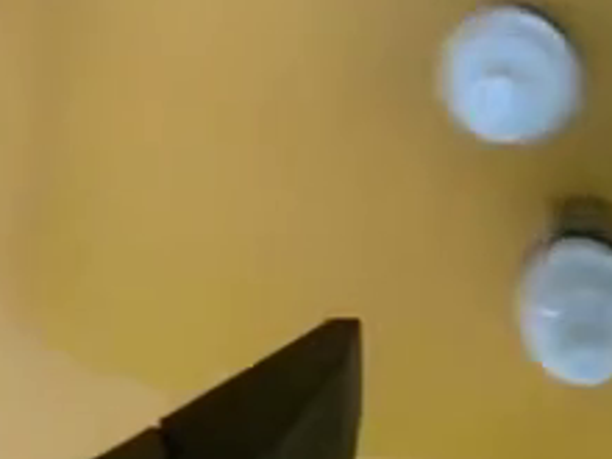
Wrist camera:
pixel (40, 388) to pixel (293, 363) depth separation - 101 millimetres
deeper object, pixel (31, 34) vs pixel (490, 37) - pixel (31, 34)
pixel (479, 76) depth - 111 millimetres
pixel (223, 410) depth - 82 millimetres
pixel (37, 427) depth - 198 millimetres
